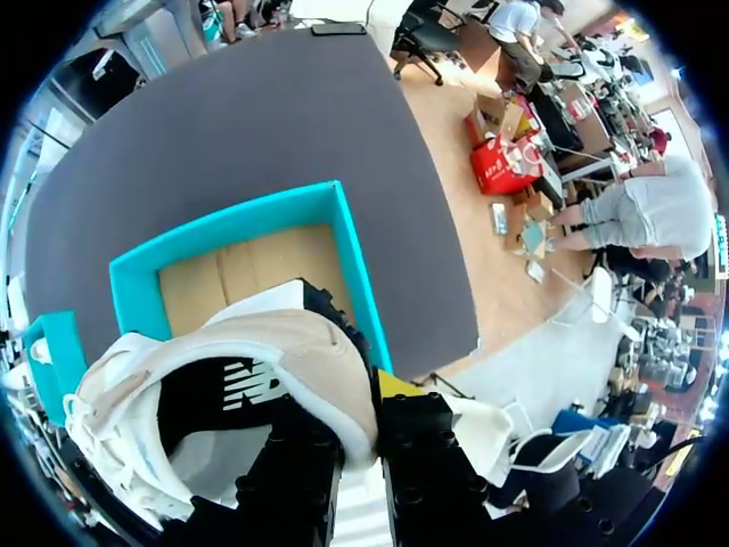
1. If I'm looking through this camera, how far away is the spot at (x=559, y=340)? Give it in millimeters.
Approximately 1518 mm.
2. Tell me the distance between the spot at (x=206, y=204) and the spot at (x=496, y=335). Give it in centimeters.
Approximately 161.2 cm.
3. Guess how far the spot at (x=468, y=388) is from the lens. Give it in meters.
Approximately 1.339 m.
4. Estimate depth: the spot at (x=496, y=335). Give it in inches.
Approximately 53.8 in.
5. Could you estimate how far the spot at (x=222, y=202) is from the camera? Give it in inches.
Approximately 14.7 in.
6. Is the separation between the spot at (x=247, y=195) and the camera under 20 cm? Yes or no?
No.
